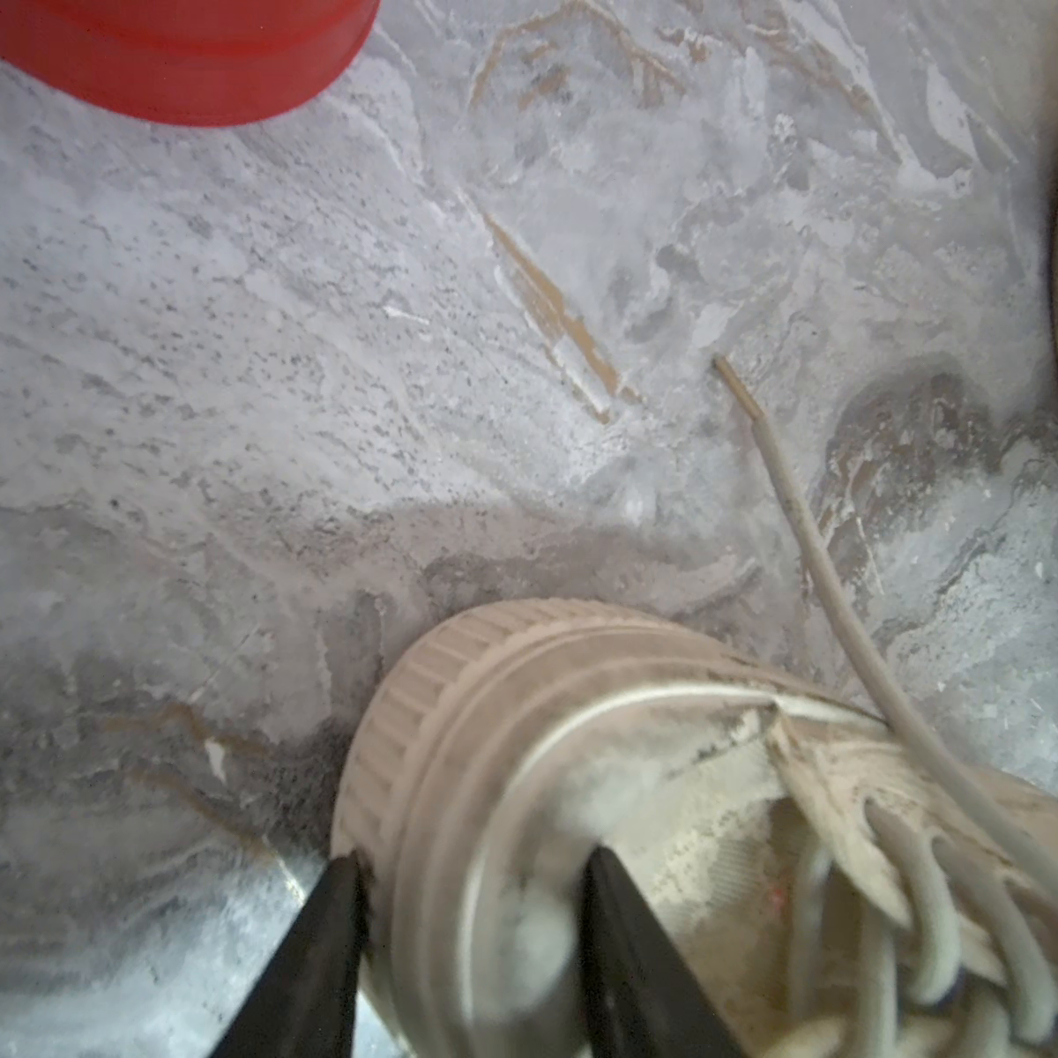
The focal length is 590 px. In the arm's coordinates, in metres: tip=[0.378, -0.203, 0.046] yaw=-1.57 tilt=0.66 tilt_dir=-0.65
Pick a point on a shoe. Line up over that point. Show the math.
Shoe: at (566, 729)
Going straight down, the gripper lands at: (471, 876)
Gap right in the picture ≈ 0.008 m
Gap up in the picture ≈ 0.024 m
Picture right, in the arm's axes = (cos(yaw), sin(yaw)) = (cos(-1.57), sin(-1.57)) = (0.001, -1.000)
Picture up, in the arm's axes = (-sin(yaw), cos(yaw)) = (1.000, 0.001)
Move = gap right * picture right + gap up * picture up = 0.008 * (0.001, -1.000) + 0.024 * (1.000, 0.001) = (0.024, -0.008) m
Goal = tip + move = (0.378, -0.203) + (0.024, -0.008) = (0.402, -0.211) m
Distance to move = sqrt(0.024^2 + (-0.008)^2) = 0.025 m
Lined up before moving (within 0.02 m)? 0.025 >= 0.02, so no
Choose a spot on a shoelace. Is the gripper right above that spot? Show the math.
Shoelace: at (936, 972)
Going straight down, the gripper lands at: (471, 876)
Gap right in the picture ≈ 0.063 m
Gap up in the picture ≈ -0.012 m
Picture right, in the arm's axes = (cos(yaw), sin(yaw)) = (cos(-1.57), sin(-1.57)) = (0.001, -1.000)
Picture up, in the arm's axes = (-sin(yaw), cos(yaw)) = (1.000, 0.001)
Move = gap right * picture right + gap up * picture up = 0.063 * (0.001, -1.000) + (-0.012) * (1.000, 0.001) = (-0.012, -0.063) m
Goal = tip + move = (0.378, -0.203) + (-0.012, -0.063) = (0.366, -0.266) m
Distance to move = sqrt((-0.012)^2 + (-0.063)^2) = 0.064 m
Lined up (within 0.02 m)? 0.064 >= 0.02, so no
